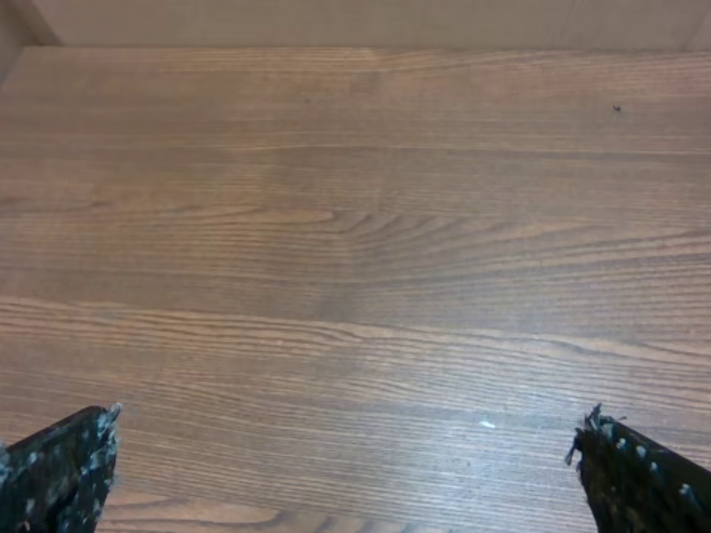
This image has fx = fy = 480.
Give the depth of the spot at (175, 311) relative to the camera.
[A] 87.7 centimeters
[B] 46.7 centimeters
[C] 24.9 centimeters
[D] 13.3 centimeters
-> B
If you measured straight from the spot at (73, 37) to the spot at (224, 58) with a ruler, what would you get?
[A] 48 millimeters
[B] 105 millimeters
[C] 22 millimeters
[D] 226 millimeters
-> D
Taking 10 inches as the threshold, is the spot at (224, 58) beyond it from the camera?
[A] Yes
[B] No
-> A
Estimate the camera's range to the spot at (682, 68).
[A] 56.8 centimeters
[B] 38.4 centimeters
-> A
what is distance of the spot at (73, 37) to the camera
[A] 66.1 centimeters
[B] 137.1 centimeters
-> A
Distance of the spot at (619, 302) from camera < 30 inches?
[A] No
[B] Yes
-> B
